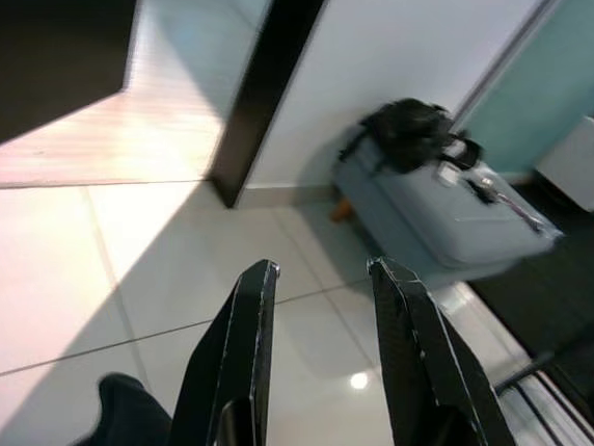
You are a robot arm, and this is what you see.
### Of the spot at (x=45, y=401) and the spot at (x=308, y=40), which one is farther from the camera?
the spot at (x=308, y=40)

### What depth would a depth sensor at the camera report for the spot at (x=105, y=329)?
around 0.879 m

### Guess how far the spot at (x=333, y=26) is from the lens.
around 0.951 m

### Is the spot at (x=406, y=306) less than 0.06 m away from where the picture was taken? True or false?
false

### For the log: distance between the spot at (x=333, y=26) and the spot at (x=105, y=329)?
around 0.825 m

